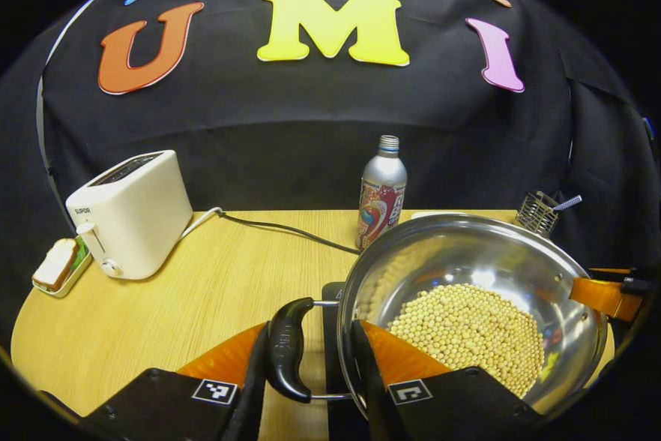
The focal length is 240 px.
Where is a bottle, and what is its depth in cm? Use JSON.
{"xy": [386, 175], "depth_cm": 28.1}
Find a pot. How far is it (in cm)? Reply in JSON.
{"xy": [446, 248], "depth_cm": 21.7}
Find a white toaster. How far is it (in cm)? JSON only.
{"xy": [130, 208], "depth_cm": 23.8}
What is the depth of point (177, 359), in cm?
18.3
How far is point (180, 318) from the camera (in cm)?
23.3
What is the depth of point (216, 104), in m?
0.427
